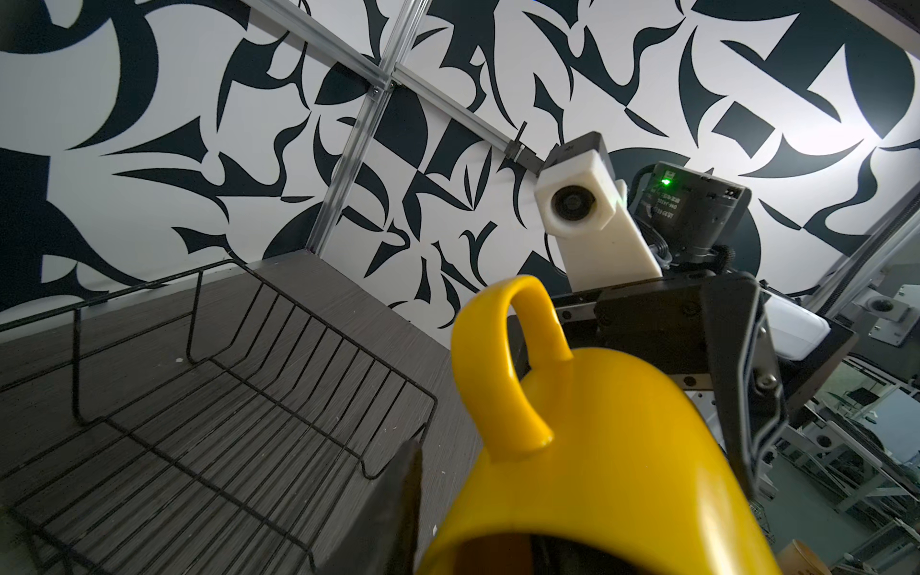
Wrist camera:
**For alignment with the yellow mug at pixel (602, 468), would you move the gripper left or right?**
Right.

